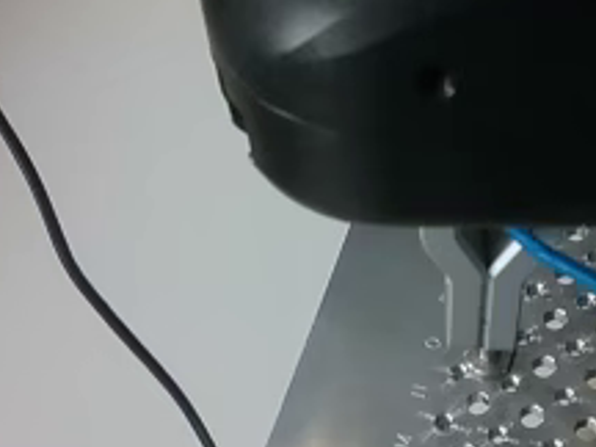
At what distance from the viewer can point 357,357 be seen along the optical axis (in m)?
0.319

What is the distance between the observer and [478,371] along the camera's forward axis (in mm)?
303

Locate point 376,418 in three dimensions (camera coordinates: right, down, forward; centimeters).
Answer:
(2.8, 7.2, 30.4)

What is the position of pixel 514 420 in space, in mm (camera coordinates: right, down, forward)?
(77, 71, 290)

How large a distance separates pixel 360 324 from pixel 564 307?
0.260 feet

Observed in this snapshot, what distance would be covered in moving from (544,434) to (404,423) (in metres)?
0.051

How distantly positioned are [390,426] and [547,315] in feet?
0.241

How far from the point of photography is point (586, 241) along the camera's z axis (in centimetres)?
31.9

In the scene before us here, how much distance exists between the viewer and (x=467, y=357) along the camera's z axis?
307 millimetres

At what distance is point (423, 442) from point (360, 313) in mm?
59

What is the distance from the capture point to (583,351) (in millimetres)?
297

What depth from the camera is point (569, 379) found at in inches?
11.49

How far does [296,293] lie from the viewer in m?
0.402

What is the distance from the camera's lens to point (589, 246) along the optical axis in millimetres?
317

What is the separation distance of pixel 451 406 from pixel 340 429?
0.042 m

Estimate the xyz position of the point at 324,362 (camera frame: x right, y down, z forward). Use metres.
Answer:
(0.010, 0.053, 0.321)

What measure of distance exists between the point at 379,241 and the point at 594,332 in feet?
0.312

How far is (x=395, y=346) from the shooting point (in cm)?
31.7
